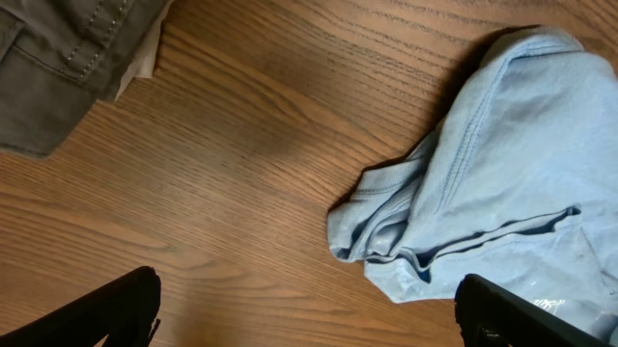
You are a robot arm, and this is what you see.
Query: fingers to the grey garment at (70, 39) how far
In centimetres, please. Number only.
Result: 12.7
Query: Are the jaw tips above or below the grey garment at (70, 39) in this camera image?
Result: below
